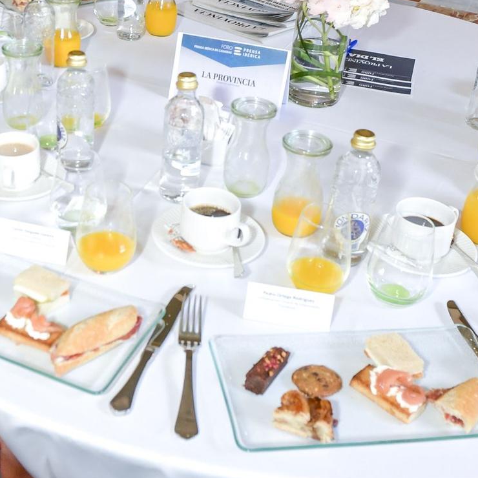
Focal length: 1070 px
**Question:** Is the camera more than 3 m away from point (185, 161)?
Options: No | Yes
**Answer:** No

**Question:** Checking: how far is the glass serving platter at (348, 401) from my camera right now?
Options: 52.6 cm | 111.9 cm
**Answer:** 111.9 cm

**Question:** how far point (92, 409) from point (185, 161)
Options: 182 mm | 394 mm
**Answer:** 394 mm

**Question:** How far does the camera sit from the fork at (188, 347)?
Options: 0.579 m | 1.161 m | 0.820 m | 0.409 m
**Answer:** 1.161 m

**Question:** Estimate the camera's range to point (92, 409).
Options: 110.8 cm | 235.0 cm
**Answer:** 110.8 cm

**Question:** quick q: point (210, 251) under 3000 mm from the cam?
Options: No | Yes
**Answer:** Yes

